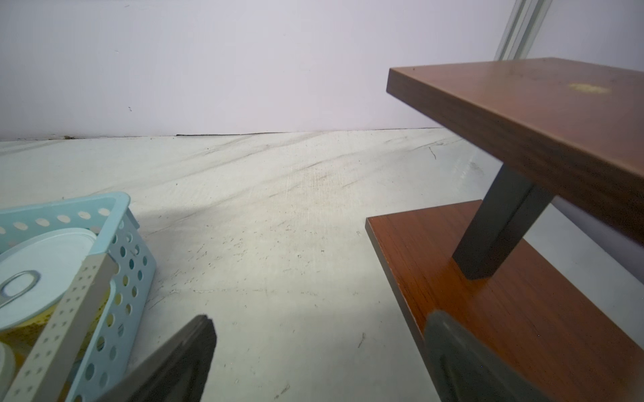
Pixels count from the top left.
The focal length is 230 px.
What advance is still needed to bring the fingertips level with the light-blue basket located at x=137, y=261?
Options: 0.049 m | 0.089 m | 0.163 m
0.089 m
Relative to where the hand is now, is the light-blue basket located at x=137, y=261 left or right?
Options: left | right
left
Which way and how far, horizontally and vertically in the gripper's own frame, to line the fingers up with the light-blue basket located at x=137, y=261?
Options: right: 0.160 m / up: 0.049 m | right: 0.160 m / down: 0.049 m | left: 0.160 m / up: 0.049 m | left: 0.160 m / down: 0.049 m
left: 0.160 m / down: 0.049 m
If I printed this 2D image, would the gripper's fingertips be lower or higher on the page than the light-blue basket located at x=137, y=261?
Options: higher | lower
lower
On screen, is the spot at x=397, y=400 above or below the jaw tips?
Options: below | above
below
